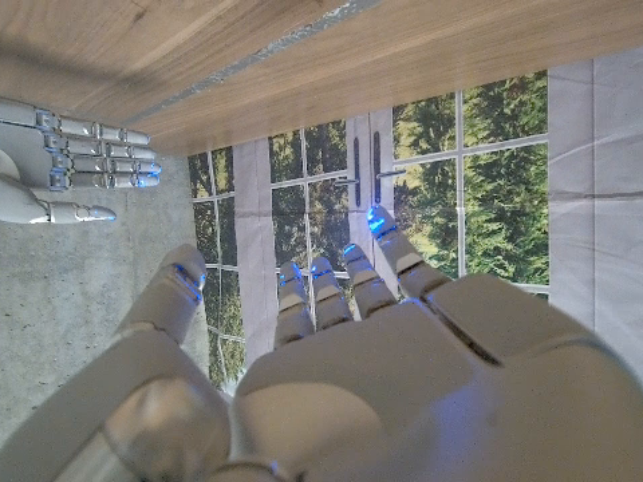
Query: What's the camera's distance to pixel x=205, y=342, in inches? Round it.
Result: Roughly 38in.
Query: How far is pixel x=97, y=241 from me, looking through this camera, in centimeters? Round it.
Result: I'd say 77cm.
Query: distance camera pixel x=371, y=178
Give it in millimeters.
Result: It's 574mm away.
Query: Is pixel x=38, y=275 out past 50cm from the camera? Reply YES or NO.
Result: YES.
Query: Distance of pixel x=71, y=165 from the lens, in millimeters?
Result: Pixel x=71, y=165 sits about 359mm away.
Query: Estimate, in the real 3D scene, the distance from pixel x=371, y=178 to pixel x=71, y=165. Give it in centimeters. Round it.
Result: It's about 45cm.
